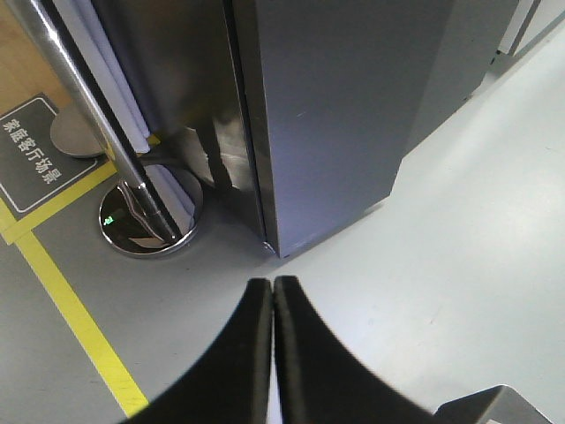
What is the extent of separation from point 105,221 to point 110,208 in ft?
0.136

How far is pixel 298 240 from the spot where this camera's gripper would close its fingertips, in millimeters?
1004

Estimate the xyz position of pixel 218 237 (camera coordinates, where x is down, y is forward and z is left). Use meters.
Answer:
(0.122, 1.219, 0.151)

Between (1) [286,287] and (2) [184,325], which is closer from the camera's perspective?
(1) [286,287]

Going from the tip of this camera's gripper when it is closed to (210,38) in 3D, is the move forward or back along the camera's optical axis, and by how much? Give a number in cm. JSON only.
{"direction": "forward", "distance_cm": 52.9}

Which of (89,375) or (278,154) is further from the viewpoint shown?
(89,375)

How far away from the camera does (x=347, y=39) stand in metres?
0.691

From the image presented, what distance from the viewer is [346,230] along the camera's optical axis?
1.200m

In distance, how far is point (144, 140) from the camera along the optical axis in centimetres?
131.2

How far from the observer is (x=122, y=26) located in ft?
3.000

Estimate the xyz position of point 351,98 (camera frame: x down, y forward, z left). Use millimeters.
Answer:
(-178, 822, -148)

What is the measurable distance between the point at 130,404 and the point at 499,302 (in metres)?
0.907

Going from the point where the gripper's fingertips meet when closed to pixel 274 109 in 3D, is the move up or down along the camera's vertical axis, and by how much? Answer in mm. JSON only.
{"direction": "up", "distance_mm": 160}

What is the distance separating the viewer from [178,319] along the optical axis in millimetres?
1116

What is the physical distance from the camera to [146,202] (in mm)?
1182

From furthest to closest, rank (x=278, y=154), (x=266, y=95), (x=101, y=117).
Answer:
(x=101, y=117) → (x=278, y=154) → (x=266, y=95)

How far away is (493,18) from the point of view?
109.7 cm

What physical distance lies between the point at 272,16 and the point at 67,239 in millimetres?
975

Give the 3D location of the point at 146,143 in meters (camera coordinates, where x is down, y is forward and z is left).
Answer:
(-0.153, 1.339, 0.384)

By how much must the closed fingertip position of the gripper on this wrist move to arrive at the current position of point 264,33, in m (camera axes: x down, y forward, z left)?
(-0.235, 0.440, 0.011)

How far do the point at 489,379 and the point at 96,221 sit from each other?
1085 mm

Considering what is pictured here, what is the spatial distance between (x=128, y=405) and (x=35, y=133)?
92.0 cm

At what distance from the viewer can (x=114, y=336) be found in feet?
3.629

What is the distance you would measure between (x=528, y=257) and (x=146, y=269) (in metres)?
0.989

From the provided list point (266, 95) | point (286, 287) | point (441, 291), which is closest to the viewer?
point (286, 287)

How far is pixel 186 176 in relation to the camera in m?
1.278

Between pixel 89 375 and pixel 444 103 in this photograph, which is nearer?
pixel 89 375
